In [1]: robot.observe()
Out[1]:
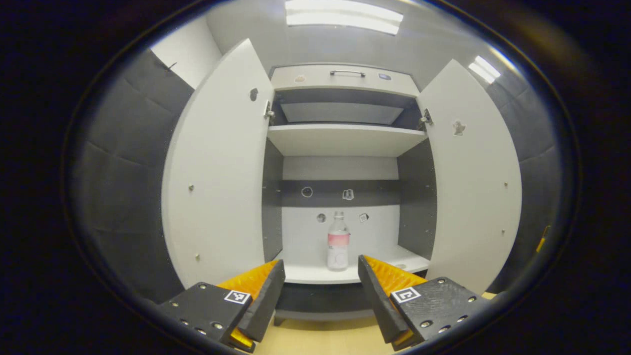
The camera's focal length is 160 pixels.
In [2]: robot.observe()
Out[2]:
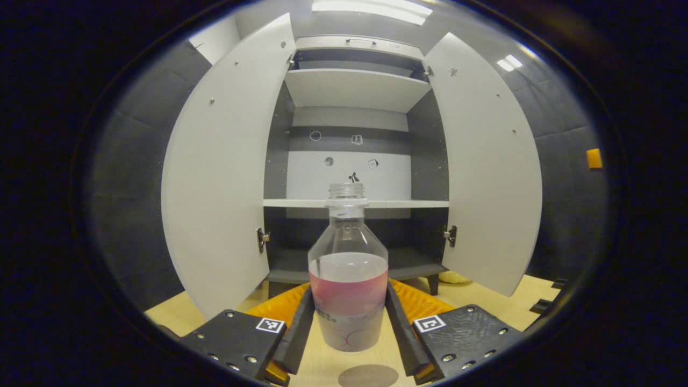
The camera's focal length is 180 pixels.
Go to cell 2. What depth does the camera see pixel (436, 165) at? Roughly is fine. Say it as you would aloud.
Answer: five hundred eighteen millimetres
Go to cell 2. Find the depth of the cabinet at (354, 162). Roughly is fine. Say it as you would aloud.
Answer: six hundred ninety-nine millimetres
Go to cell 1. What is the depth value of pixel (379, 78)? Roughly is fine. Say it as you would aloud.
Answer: four hundred seventy-two millimetres
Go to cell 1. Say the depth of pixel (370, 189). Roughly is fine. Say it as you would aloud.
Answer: six hundred eighty-six millimetres
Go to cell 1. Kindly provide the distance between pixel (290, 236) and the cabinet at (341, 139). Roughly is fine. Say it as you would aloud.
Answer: five hundred seven millimetres
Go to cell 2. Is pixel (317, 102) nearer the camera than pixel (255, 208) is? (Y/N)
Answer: N
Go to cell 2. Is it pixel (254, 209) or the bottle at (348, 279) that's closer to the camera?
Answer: the bottle at (348, 279)
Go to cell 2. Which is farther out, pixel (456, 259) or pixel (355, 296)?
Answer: pixel (456, 259)
